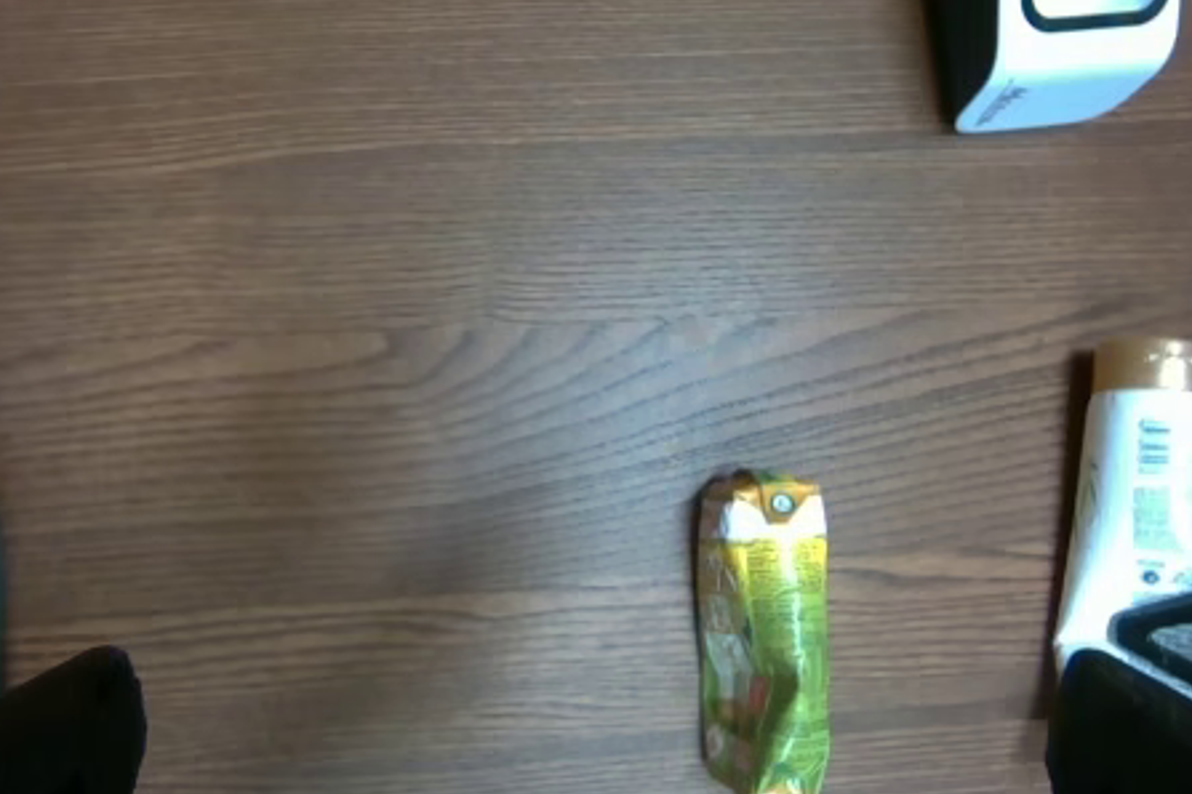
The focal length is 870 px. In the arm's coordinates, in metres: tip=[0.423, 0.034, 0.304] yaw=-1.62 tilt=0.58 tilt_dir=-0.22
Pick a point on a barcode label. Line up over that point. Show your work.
Barcode label: pixel (1156, 432)
Where the gripper would land: (504, 538)
Gap right in the image ≈ 0.296 m
Gap up in the image ≈ 0.051 m
Image right, in the arm's axes = (cos(yaw), sin(yaw)) = (cos(-1.62), sin(-1.62)) = (-0.049, -0.999)
Image up, in the arm's axes = (-sin(yaw), cos(yaw)) = (0.999, -0.049)
Move = gap right * image right + gap up * image up = 0.296 * (-0.049, -0.999) + 0.051 * (0.999, -0.049) = (0.036, -0.298) m
New position = tip + move = (0.423, 0.034) + (0.036, -0.298) = (0.459, -0.264) m
Distance to move = sqrt(0.036^2 + (-0.298)^2) = 0.300 m
Lined up before moving (within 0.02 m)? 0.300 >= 0.02, so no
